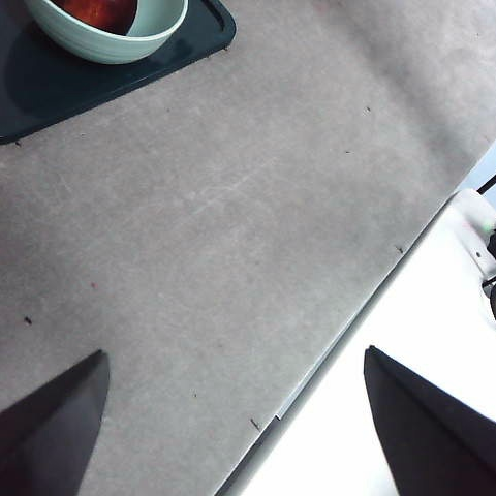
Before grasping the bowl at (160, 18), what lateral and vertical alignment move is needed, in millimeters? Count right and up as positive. -62, +111
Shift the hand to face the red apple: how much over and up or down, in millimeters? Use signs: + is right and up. -92, +109
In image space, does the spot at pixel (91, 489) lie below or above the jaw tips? below
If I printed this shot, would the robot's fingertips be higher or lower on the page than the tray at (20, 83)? lower
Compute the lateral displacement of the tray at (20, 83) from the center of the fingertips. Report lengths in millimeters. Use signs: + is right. -155
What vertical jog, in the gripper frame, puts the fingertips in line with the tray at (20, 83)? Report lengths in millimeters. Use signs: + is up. +64
